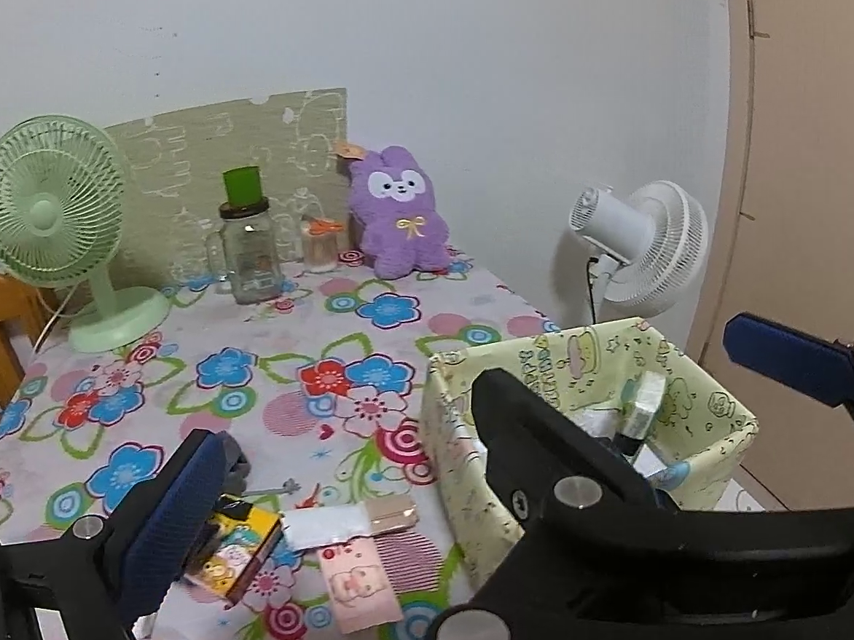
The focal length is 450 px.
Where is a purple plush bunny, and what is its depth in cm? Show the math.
Pixel: (390, 199)
Opposite edges: (362, 222), (434, 203)
Size in the image = √((434 - 362)² + (222 - 203)²) = 74 px
Actual size ≈ 11.9 cm
Distance from the camera = focal length · actual size / size in the image = 450 · 11.9 / 74 = 72.4 cm
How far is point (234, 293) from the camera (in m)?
0.618
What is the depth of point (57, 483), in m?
0.315
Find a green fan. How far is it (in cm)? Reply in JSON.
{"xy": [50, 186], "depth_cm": 38.0}
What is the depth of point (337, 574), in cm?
25.7
